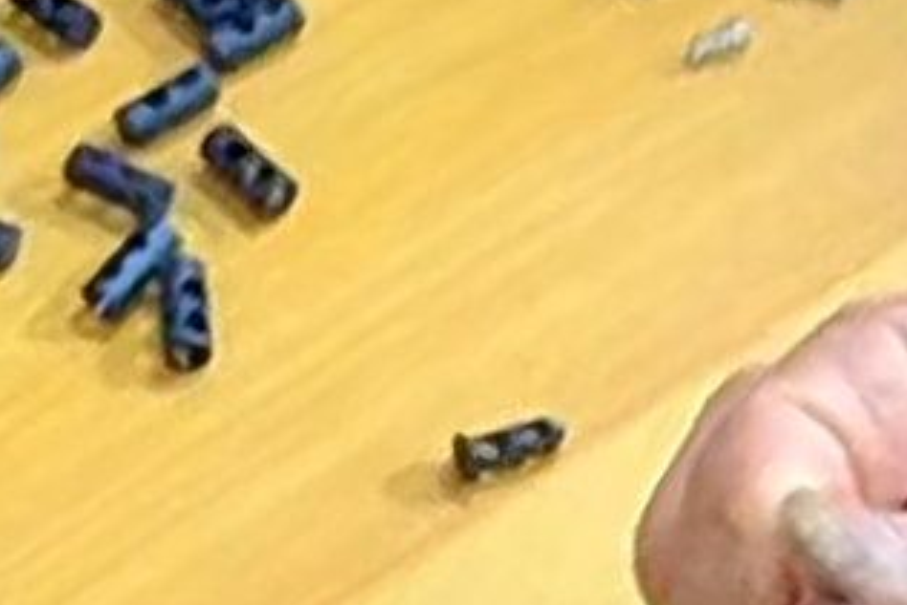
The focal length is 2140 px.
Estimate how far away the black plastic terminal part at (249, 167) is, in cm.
35.8
